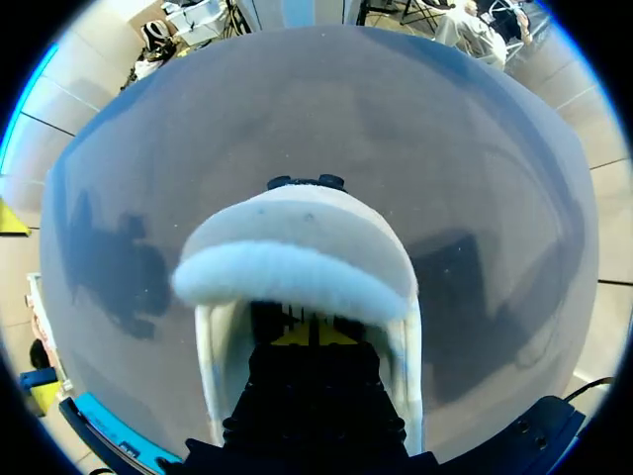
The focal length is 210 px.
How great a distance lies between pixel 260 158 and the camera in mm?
149

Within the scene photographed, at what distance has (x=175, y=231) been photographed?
151 mm

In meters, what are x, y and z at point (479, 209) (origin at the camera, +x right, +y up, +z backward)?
(0.144, 0.029, -0.140)

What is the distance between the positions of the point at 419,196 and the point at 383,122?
2.69 inches

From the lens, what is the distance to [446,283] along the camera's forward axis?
0.461 feet

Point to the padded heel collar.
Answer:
(292, 279)

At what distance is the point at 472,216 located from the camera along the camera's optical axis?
141 mm

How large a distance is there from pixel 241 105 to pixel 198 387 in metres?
0.273

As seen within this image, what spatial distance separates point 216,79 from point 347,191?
18.8cm

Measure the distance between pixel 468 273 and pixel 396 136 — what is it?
0.129 metres

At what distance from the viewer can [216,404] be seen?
0.066 m

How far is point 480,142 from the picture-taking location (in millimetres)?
141

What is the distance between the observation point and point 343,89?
0.484ft

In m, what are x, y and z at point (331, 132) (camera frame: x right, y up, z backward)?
(0.013, 0.086, -0.147)

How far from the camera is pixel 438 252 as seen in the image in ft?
0.464
